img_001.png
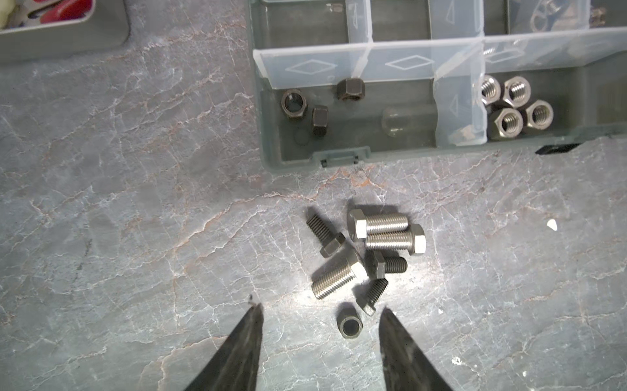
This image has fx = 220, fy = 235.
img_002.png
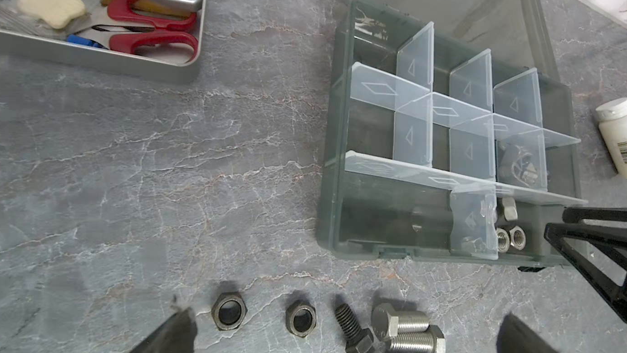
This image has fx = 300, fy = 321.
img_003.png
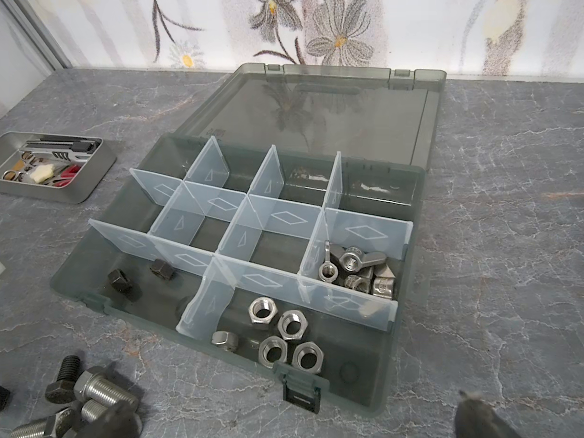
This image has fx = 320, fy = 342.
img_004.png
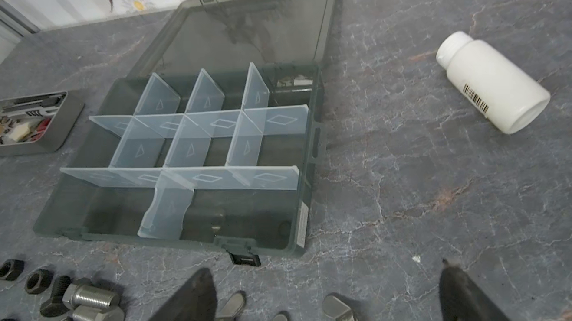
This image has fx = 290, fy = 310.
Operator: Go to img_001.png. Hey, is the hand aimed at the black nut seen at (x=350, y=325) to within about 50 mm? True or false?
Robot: False
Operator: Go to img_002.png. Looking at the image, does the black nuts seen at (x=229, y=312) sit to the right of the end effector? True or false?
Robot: False
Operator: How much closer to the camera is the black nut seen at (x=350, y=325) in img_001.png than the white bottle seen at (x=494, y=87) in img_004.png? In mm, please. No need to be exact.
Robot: 79 mm
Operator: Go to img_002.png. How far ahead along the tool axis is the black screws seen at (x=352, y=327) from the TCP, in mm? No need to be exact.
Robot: 91 mm
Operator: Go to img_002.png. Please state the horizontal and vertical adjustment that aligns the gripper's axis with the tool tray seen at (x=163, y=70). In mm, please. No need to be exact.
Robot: Left by 120 mm, up by 42 mm
